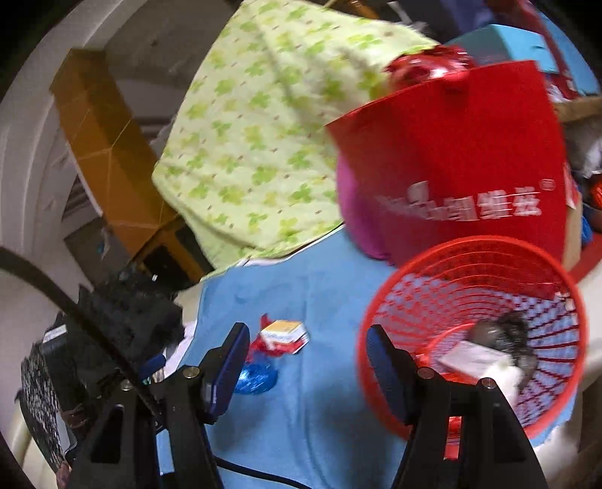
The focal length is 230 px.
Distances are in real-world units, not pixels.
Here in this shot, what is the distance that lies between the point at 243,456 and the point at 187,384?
36.1cm

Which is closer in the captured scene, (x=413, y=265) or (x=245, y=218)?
(x=413, y=265)

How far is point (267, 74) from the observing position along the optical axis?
81.9cm

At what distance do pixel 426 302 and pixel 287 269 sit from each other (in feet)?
1.904

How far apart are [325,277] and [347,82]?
1.920 ft

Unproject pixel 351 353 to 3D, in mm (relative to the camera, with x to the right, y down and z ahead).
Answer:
(79, 152, 372)

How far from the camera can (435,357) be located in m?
0.263

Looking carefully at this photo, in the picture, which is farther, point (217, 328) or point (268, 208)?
point (268, 208)

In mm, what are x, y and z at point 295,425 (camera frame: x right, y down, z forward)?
(-14, 254, 302)

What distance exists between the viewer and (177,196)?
3.583 feet

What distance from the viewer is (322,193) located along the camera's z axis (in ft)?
3.221

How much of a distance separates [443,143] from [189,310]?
3.595 feet

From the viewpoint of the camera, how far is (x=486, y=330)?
215 mm

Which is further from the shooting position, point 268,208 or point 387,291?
point 268,208

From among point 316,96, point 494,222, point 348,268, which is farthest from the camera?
point 316,96

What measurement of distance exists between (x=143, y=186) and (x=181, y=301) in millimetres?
690

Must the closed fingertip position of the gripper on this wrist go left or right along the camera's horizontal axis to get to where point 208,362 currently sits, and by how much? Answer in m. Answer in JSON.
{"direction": "left", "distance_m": 0.042}

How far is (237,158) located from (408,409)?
1197 millimetres

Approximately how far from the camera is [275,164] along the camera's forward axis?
103.1 cm

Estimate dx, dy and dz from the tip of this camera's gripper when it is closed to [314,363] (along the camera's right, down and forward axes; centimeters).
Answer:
(1.6, 14.2, 26.5)

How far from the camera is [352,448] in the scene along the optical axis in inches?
9.19

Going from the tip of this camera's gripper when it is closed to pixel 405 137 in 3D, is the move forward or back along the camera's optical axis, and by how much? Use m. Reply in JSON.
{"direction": "forward", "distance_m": 0.074}

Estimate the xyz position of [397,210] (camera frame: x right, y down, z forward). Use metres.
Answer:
(0.140, -0.082, 0.325)

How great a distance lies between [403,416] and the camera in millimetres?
64

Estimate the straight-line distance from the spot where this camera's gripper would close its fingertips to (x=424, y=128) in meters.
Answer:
0.216

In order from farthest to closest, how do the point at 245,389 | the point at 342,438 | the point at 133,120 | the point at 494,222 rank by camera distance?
1. the point at 133,120
2. the point at 245,389
3. the point at 342,438
4. the point at 494,222

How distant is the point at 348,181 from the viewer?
20.74 inches
